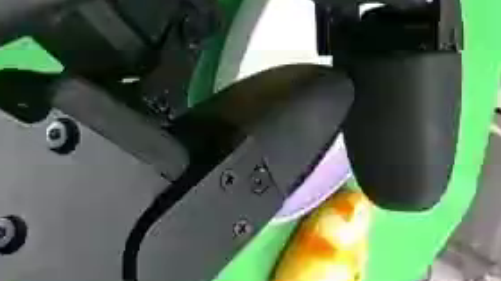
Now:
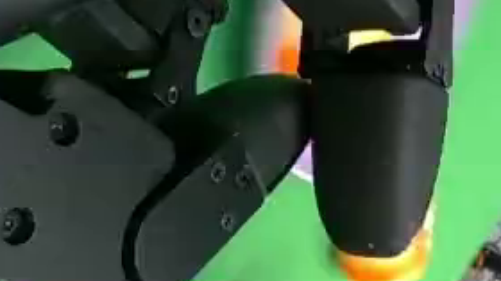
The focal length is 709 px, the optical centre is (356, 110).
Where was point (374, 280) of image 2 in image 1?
out of view
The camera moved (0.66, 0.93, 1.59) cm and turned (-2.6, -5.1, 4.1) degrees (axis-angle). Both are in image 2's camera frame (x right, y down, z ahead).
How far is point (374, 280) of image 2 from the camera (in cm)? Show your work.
In image 1: out of view, so can't triangulate
Depth by eye ≈ 45.7 cm
